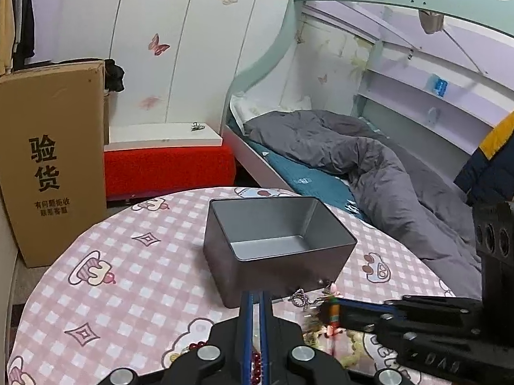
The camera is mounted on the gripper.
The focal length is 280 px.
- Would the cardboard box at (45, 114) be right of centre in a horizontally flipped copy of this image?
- yes
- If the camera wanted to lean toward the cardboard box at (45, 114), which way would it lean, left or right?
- left
